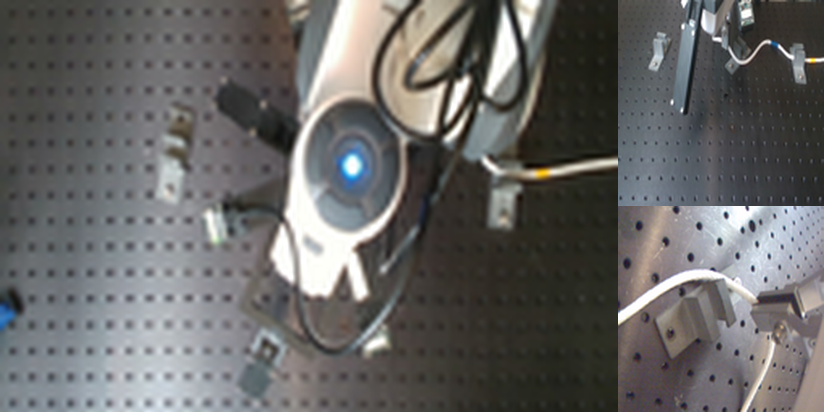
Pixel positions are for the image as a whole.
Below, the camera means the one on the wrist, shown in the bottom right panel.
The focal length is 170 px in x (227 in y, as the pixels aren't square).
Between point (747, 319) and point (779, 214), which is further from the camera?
point (779, 214)

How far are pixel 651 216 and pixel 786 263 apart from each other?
0.188m

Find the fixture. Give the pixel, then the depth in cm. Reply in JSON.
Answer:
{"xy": [694, 319], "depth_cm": 13.5}

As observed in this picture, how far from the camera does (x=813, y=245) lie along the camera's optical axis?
0.979 ft

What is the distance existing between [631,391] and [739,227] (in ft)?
0.520

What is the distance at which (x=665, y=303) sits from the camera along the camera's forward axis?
0.427 feet

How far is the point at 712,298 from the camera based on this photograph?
0.454ft

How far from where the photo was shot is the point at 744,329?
0.183m

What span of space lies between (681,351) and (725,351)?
4.7 cm

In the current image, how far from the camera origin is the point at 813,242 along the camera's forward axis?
29.8 centimetres

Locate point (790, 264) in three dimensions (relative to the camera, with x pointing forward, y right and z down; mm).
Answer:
(241, 105, -52)

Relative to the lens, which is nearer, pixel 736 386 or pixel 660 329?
pixel 660 329

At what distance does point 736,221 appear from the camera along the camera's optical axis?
0.172 metres

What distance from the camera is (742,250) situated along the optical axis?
0.178 meters

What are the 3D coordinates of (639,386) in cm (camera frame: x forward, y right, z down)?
(11.7, -6.5, 4.5)

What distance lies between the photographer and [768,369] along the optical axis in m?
0.213

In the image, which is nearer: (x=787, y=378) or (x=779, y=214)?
(x=779, y=214)
